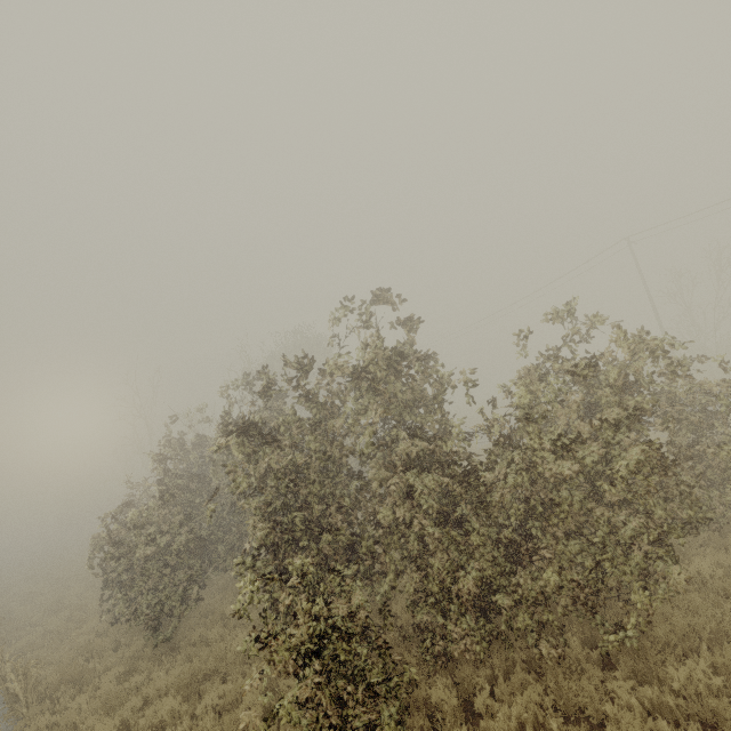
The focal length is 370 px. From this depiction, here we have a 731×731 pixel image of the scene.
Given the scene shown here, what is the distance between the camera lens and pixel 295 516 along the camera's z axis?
7.63 meters

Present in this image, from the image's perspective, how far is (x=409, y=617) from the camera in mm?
8078

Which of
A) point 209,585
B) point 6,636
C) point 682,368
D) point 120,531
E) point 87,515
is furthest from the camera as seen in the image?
point 87,515

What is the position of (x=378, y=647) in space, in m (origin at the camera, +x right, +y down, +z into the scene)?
(0.16, 3.48, 4.52)

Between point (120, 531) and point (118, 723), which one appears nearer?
point (118, 723)

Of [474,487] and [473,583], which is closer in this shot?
[473,583]

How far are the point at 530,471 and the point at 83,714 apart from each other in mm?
11437

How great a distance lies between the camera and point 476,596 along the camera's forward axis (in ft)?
20.0

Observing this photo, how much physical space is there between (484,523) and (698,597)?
11.2ft

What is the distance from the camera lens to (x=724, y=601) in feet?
20.8

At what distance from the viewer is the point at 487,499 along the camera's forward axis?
6.55 m

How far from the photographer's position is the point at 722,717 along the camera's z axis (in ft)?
14.7

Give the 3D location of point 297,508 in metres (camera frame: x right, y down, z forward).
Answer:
(-1.44, 3.03, 7.72)

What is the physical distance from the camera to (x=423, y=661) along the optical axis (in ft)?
22.2

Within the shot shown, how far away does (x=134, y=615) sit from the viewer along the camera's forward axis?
34.7ft

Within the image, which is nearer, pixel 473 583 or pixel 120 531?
pixel 473 583

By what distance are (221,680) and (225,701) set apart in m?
1.16

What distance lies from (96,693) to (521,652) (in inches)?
405

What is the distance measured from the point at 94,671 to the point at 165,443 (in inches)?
282

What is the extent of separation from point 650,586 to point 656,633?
0.66 m

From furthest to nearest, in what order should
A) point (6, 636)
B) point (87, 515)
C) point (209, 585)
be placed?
point (87, 515) → point (6, 636) → point (209, 585)

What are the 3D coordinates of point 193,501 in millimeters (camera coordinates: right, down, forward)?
(-6188, 4913, 13156)

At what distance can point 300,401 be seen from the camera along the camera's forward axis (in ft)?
28.0
